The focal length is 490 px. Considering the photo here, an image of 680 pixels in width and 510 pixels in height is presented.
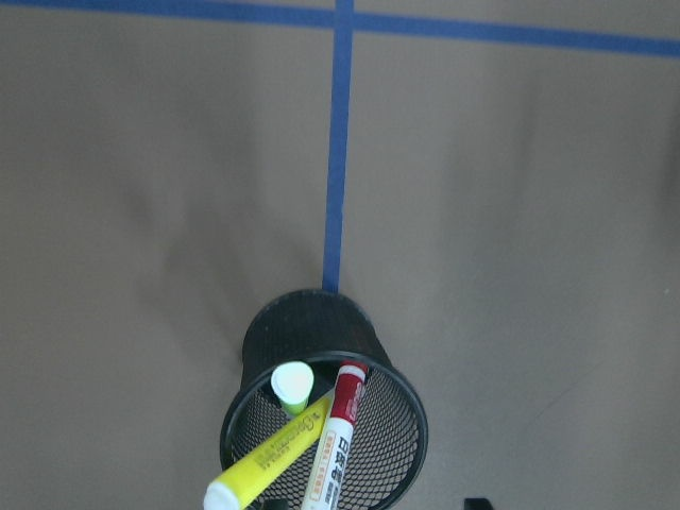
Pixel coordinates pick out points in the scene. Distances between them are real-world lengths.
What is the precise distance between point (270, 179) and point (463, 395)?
0.189 metres

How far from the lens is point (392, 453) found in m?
0.241

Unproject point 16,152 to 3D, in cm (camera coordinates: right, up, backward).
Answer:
(-16.9, 5.5, -25.7)

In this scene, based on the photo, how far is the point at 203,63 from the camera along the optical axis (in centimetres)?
25.9

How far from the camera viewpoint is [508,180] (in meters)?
0.296

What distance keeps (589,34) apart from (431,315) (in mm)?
187

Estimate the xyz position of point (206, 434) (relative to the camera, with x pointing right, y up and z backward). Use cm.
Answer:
(-8.4, -11.1, -30.9)

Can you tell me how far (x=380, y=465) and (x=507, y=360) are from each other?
126 millimetres

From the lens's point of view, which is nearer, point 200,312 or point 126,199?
point 126,199

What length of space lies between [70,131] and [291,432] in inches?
7.56

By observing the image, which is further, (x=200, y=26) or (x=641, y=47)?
(x=641, y=47)

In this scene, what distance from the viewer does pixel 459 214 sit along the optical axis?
0.297 meters

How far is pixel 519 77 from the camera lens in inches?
11.12

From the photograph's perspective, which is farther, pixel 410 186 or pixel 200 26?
pixel 410 186

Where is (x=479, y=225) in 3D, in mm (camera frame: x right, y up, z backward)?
(85, 19, -301)

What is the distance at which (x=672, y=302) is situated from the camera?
0.332m

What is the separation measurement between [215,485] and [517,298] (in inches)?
8.42

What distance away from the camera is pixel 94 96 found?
0.839ft

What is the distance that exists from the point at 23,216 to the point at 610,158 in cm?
34.0

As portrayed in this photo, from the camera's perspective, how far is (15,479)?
300mm

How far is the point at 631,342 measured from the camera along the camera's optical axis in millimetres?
335
